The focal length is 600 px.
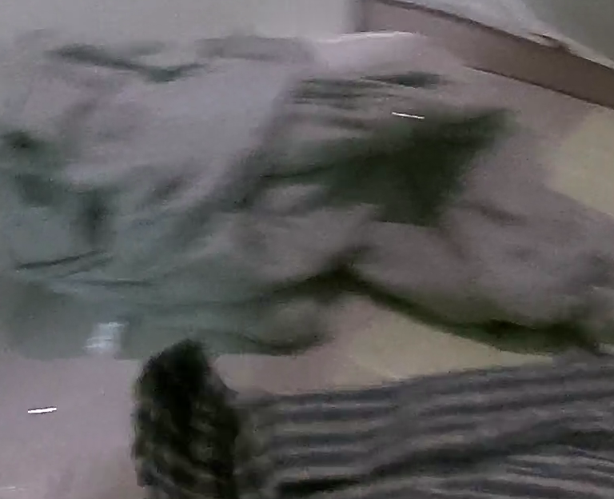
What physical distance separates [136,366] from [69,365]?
0.114 ft

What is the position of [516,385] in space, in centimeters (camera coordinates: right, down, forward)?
(8.2, 5.2, 21.7)

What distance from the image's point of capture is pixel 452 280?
0.269 m

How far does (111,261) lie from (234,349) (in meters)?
0.070

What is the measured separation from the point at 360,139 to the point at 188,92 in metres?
0.092

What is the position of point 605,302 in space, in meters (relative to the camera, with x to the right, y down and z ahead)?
(0.137, 0.020, 0.250)

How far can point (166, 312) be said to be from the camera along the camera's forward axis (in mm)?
274

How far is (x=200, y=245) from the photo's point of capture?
0.247 meters

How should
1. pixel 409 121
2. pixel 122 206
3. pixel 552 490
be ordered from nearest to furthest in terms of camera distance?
pixel 552 490, pixel 122 206, pixel 409 121

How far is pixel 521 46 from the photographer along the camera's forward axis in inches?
20.19

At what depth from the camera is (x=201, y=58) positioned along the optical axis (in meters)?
0.342

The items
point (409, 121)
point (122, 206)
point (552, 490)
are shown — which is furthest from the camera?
point (409, 121)

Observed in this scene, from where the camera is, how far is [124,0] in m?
0.387

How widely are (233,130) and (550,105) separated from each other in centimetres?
33.6

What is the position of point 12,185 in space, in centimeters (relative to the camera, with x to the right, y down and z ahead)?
(-12.6, -3.4, 23.2)

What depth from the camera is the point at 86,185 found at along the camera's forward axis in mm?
224

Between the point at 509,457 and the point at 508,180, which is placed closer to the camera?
the point at 509,457

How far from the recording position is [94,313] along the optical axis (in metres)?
0.289

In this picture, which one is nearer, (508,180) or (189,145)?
(189,145)

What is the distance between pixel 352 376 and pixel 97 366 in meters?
0.121

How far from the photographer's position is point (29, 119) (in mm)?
215

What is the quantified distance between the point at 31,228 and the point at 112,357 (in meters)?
0.075

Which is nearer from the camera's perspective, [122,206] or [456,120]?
[122,206]
